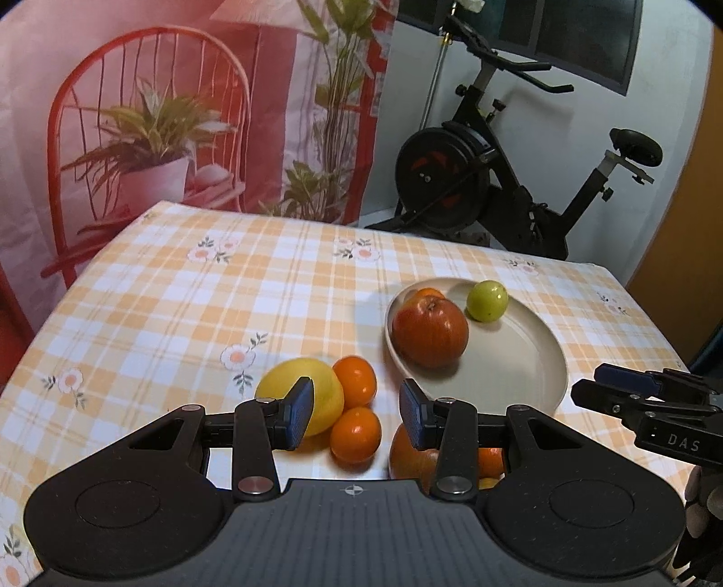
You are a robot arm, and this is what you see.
Assuming x increases rightward, does the round cream ceramic plate at (513, 359) have a larger x-coordinate than the image's centre pixel?
Answer: yes
Ignoring the half of the frame that the part of the round cream ceramic plate at (513, 359) is in, which half remains to look at, left or right?
Answer: left
